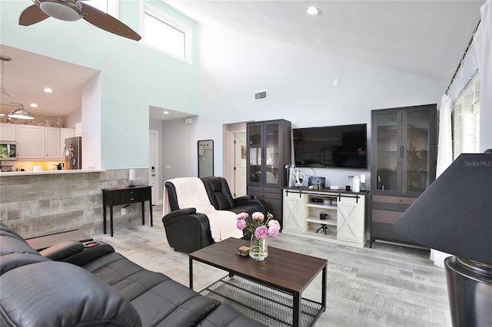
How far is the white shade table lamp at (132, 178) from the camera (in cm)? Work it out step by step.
Opposite edges: (132, 168), (132, 187)
Real span ~ 35.1 cm
Span in pixels = 187 - 168 = 19 px
Focal length ~ 250 px
Depth = focal length * real span / span in pixels = 250 * 35.1 / 19 = 461.8 cm
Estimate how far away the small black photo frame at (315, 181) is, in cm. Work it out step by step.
Opposite edges: (308, 182), (325, 182)
Real span ~ 32.2 cm
Span in pixels = 325 - 308 = 17 px
Depth = focal length * real span / span in pixels = 250 * 32.2 / 17 = 473.5 cm
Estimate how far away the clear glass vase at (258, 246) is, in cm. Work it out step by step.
Opposite edges: (254, 236), (254, 260)
Real span ~ 21.2 cm
Span in pixels = 260 - 236 = 24 px
Depth = focal length * real span / span in pixels = 250 * 21.2 / 24 = 220.8 cm
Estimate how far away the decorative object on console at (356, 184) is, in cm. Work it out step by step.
Opposite edges: (356, 175), (356, 192)
Real span ~ 26.8 cm
Span in pixels = 192 - 175 = 17 px
Depth = focal length * real span / span in pixels = 250 * 26.8 / 17 = 394.1 cm
